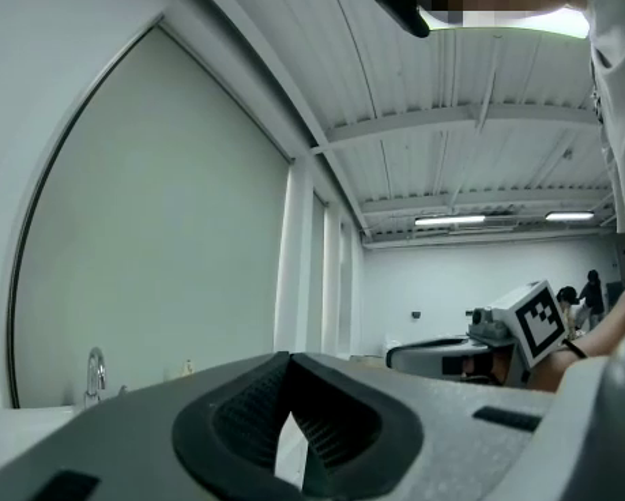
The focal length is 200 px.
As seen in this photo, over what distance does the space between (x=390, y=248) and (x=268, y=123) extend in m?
3.891

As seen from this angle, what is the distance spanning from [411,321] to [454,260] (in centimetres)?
159.2

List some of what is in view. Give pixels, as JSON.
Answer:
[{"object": "arched mirror", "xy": [155, 251]}]

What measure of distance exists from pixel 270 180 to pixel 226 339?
1273 mm

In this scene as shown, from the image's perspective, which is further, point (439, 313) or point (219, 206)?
point (439, 313)

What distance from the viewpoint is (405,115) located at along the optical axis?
66.50 inches

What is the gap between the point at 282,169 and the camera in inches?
72.79

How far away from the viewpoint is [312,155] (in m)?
2.053

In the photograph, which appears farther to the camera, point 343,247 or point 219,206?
point 343,247

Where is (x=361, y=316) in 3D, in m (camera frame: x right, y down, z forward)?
(1.086, 1.435, 4.315)

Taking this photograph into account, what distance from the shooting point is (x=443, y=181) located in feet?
9.009

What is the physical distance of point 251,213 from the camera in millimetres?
1389

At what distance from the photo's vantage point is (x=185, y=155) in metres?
0.871

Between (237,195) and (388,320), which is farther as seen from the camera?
(388,320)

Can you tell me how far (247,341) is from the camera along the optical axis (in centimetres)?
127.4

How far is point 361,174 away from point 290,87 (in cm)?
171.6

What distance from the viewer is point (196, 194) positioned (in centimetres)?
94.4

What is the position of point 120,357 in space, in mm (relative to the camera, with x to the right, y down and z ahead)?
(-725, 415, 524)
